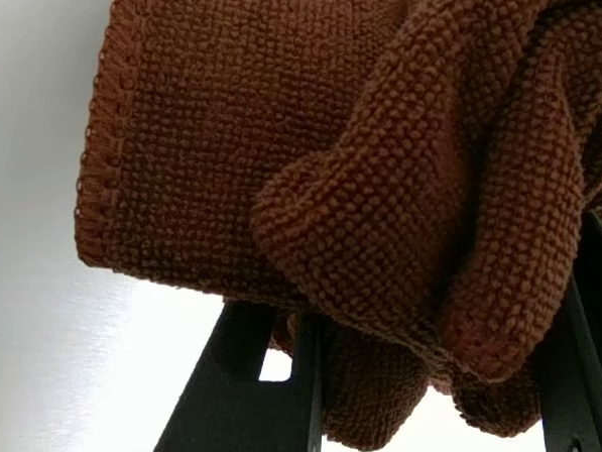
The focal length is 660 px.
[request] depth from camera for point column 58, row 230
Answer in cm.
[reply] I'd say 18.1 cm.
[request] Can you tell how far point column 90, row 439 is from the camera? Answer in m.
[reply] 0.199 m, roughly.
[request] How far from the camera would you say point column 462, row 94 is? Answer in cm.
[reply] Estimated at 8.6 cm.
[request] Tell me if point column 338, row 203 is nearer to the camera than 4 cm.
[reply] no
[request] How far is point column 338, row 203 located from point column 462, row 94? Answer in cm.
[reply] Just about 2.2 cm.
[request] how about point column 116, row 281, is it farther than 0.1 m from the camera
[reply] yes
